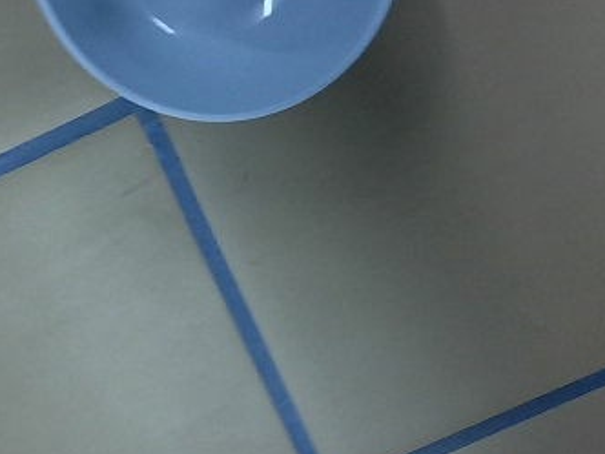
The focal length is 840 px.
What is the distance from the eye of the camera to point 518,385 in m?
0.464

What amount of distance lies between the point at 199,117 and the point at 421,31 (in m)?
0.136

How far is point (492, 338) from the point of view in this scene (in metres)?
0.455

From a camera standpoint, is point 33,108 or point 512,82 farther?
point 512,82

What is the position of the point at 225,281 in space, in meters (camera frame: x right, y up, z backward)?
(-0.039, -0.027, -0.422)

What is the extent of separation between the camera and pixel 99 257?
407 mm

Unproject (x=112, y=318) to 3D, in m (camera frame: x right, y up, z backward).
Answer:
(-0.095, -0.046, -0.415)

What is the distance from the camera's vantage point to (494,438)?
46.9 centimetres

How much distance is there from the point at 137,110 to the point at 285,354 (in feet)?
0.476

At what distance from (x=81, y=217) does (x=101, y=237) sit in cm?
1.4

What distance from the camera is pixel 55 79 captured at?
385 mm

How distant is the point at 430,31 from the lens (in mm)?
414

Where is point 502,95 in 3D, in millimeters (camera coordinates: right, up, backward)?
(97, 65, -427)

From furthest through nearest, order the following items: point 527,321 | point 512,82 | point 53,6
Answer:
point 527,321
point 512,82
point 53,6

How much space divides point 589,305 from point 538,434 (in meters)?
0.075

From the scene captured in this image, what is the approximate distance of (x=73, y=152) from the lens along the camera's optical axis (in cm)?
39.4

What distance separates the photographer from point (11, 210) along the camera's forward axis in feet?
1.293

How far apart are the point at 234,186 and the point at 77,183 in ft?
0.250

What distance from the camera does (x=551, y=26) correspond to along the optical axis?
424mm

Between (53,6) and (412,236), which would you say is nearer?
(53,6)

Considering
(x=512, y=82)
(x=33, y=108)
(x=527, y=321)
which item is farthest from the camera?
(x=527, y=321)

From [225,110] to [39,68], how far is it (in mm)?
107
